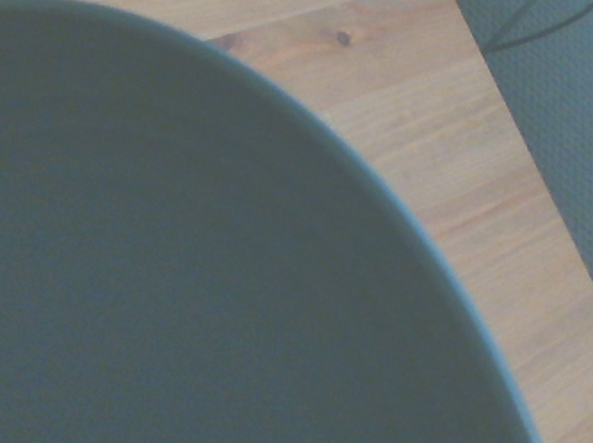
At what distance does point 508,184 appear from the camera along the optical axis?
55.4 cm

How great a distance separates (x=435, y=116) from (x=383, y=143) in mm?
40

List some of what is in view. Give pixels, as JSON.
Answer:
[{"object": "plate", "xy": [105, 338]}]

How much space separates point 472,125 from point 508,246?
6.5cm

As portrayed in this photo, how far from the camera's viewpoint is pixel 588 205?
161.9 centimetres

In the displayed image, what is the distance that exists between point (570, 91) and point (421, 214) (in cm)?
123.2

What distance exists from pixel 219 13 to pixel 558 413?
25.1 centimetres

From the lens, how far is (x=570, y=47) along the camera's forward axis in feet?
5.596

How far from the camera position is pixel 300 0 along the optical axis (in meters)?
0.516

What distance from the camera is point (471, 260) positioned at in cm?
52.4

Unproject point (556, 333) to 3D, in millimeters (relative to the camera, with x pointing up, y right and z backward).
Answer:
(-56, 130, -540)

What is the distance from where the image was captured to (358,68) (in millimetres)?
523

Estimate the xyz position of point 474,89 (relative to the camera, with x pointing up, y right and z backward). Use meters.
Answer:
(0.070, 0.094, -0.562)

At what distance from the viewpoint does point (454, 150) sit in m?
0.541

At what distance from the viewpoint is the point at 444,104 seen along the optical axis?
54.7 centimetres
